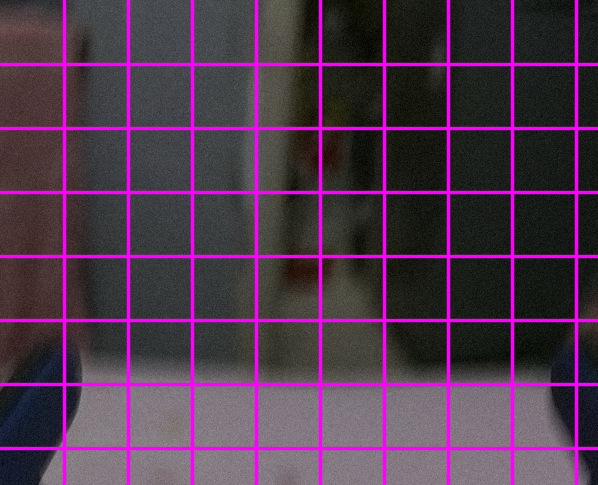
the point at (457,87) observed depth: 101.8 centimeters
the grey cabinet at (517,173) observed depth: 109.4 centimeters
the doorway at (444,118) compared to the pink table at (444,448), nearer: the pink table
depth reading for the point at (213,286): 74.5 centimeters
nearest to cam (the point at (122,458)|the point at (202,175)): the point at (122,458)
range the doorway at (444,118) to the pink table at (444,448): 87.1 centimeters
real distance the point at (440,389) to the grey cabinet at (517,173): 82.3 centimeters
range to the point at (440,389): 39.1 centimeters
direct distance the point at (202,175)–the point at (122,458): 44.7 centimeters
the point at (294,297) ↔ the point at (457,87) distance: 83.3 centimeters
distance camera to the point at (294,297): 163.9 centimeters
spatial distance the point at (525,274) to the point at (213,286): 75.6 centimeters
